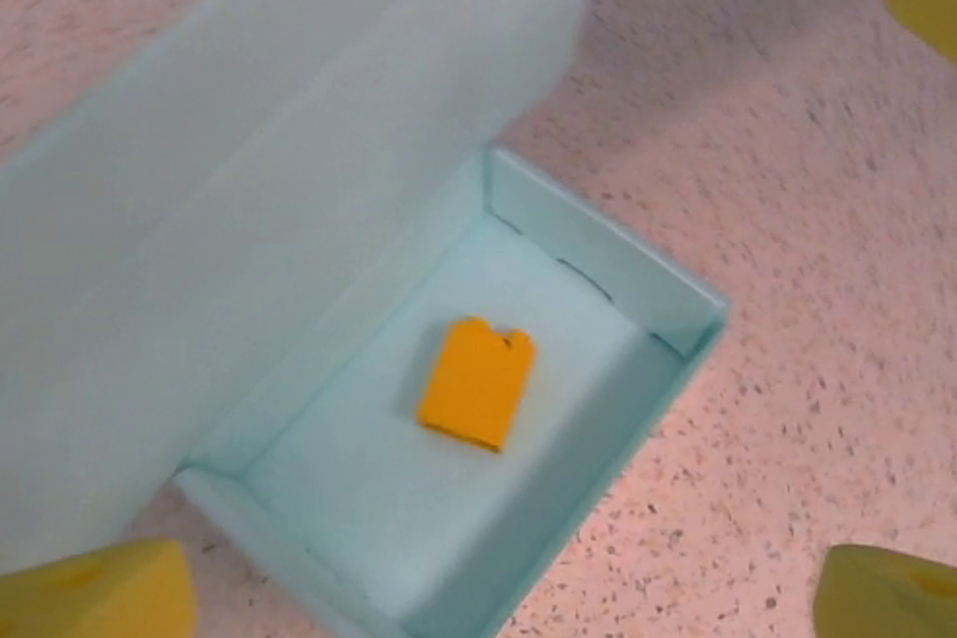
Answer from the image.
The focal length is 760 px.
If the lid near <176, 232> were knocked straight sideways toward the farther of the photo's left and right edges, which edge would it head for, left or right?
Right
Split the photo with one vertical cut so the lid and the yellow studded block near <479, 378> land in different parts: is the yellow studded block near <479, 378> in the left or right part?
Right
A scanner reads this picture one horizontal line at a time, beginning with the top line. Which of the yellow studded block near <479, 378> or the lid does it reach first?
The lid
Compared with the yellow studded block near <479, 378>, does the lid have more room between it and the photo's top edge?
No
